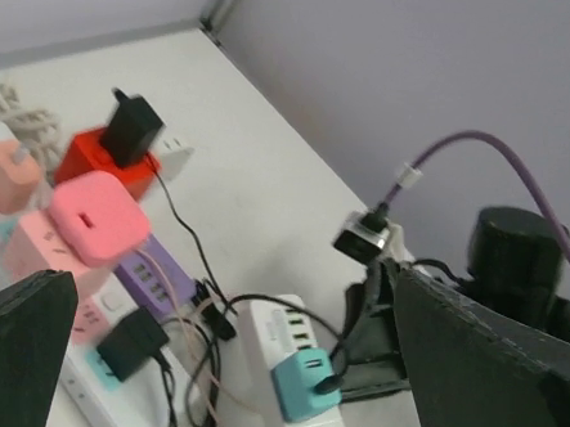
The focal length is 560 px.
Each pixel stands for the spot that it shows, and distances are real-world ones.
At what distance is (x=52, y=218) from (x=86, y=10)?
34.8 centimetres

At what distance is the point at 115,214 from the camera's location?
0.39 meters

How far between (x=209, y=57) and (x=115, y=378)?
0.52 m

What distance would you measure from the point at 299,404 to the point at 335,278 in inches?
10.51

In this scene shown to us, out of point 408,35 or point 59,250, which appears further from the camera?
point 408,35

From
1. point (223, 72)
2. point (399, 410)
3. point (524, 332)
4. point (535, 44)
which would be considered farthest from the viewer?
point (223, 72)

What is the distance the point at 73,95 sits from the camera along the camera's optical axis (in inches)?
23.63

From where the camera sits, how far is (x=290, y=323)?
0.44 m

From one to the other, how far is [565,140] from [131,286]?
1.789 feet

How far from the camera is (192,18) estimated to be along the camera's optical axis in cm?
82.8

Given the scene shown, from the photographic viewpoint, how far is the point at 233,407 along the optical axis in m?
0.48

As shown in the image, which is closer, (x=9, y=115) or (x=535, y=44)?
(x=9, y=115)

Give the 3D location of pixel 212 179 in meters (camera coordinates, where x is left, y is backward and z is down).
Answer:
(0.085, -0.642, -0.039)

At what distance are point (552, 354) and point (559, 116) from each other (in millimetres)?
682

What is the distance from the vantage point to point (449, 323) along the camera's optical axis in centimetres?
11.3

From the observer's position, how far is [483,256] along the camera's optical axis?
0.45 meters

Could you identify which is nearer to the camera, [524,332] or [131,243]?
[524,332]

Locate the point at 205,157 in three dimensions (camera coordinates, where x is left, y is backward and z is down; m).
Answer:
(0.096, -0.658, -0.066)

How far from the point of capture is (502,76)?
707 millimetres

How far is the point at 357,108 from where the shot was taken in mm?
815

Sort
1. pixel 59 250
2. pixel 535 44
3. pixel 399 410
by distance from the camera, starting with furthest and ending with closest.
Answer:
1. pixel 535 44
2. pixel 399 410
3. pixel 59 250

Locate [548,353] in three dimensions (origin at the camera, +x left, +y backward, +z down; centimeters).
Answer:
(-4.2, -9.3, 2.2)

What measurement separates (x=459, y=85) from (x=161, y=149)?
0.43 meters
